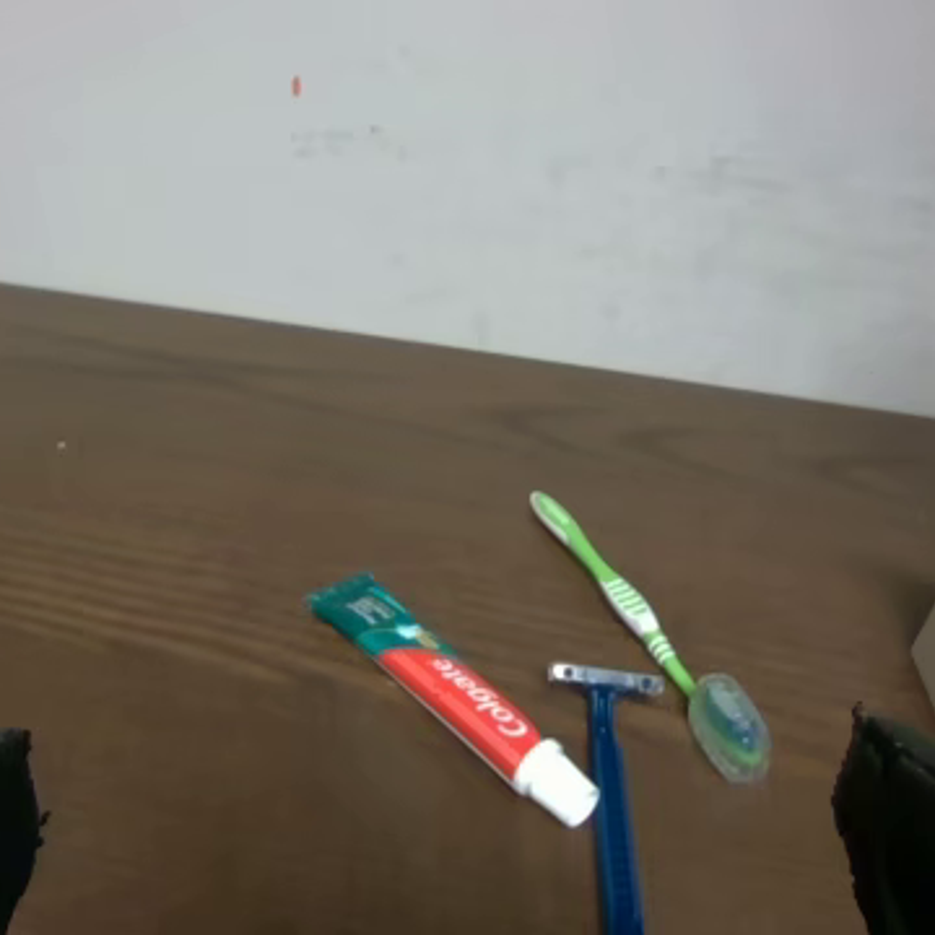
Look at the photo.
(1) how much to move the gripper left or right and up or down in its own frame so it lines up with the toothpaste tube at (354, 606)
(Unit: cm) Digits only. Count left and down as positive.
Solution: (2.9, 13.5)
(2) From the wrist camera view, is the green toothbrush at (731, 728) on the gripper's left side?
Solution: nope
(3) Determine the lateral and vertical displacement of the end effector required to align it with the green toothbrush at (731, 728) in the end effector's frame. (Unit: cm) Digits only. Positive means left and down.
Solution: (-11.3, 14.9)
